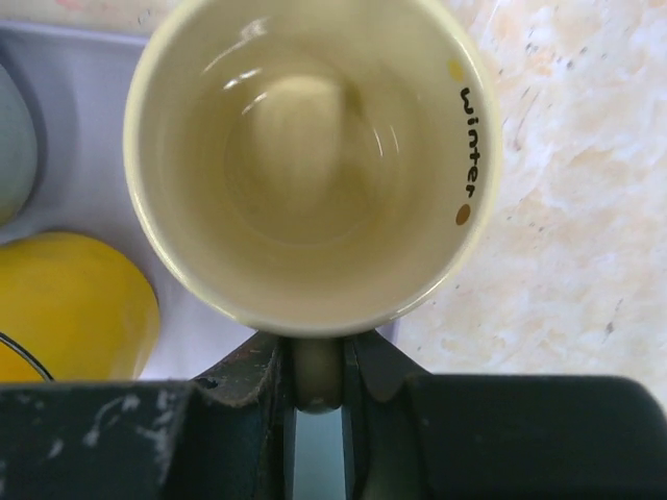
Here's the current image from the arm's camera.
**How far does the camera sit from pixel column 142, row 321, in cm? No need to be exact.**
18 cm.

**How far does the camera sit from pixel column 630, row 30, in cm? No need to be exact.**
18 cm.

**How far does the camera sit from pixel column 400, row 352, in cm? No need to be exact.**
9 cm.

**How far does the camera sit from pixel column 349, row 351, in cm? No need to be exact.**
10 cm.

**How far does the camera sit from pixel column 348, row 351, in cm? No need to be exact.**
10 cm.

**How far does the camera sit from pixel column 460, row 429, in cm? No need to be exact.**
3 cm.

